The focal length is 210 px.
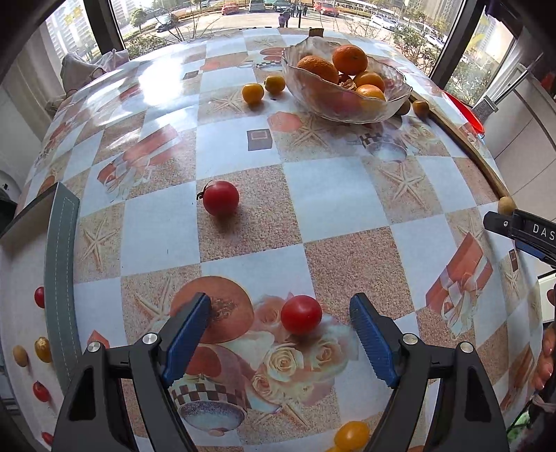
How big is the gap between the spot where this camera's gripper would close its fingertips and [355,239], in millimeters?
61

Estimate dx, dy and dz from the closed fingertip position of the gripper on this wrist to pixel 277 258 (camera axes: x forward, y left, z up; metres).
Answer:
(0.000, 0.001, 0.022)

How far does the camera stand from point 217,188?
123mm

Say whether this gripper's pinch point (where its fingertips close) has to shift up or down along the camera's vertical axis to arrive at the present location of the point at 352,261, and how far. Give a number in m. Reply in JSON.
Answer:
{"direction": "up", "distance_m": 0.019}

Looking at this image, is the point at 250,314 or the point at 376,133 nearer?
the point at 250,314

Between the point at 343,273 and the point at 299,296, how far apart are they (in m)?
0.037

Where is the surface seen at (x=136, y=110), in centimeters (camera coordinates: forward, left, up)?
(18.4, 17.6, 15.6)

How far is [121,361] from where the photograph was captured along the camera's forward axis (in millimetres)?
55

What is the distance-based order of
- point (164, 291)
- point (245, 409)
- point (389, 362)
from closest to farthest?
1. point (389, 362)
2. point (245, 409)
3. point (164, 291)

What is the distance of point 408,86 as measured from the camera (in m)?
0.139

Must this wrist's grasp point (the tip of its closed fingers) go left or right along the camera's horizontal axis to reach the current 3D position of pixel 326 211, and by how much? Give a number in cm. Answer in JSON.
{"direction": "right", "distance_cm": 3.2}

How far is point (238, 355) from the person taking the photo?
0.361 feet

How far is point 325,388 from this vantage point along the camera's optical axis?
0.340 ft

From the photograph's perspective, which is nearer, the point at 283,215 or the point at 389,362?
the point at 389,362

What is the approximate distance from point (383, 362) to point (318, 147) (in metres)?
0.155

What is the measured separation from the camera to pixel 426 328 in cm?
11.5

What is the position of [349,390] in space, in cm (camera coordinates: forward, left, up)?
(10.3, -4.3, -9.4)

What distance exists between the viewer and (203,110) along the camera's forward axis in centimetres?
17.8

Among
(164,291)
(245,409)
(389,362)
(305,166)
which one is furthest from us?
(305,166)

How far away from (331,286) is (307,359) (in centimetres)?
4.7

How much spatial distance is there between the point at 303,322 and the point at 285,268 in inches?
1.47

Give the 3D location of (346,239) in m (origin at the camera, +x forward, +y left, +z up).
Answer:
(0.136, -0.044, -0.001)

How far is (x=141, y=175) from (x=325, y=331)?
18.5 centimetres

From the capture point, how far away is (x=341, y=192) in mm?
148

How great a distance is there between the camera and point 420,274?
129 millimetres

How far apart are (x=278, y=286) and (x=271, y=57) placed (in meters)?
0.302

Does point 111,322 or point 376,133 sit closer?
point 111,322
